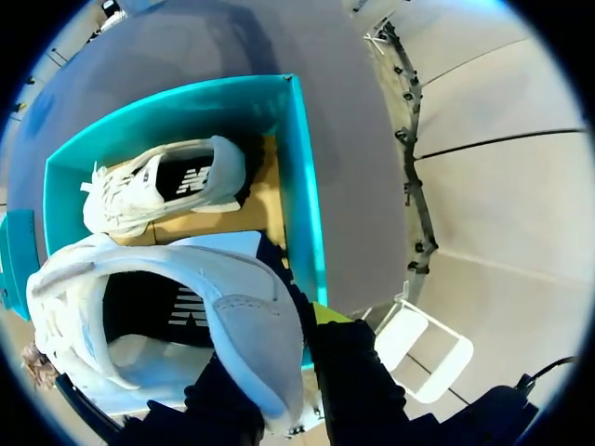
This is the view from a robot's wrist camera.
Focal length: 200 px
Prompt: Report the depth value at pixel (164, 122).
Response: 6.6 inches

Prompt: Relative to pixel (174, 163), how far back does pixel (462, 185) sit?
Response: 22.1 inches

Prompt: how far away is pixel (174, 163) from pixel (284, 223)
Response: 7.2 inches

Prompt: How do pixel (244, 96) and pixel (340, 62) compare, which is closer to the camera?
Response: pixel (244, 96)

